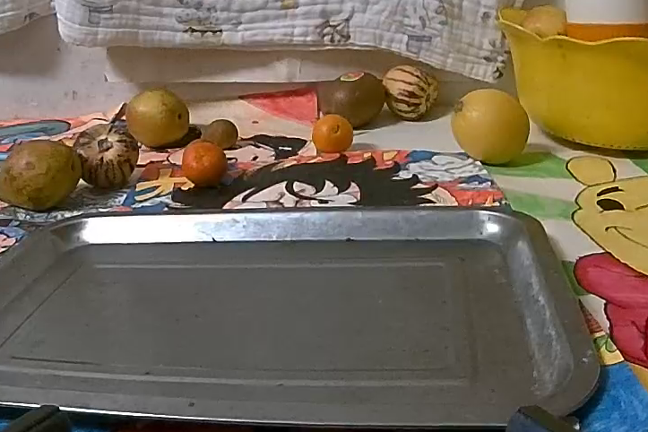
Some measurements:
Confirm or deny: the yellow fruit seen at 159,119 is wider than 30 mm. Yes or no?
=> yes
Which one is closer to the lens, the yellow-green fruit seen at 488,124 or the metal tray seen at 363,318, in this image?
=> Closer: the metal tray
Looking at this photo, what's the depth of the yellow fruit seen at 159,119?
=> Close to 57.4 cm.
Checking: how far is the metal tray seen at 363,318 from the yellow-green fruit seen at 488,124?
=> approx 23.2 cm
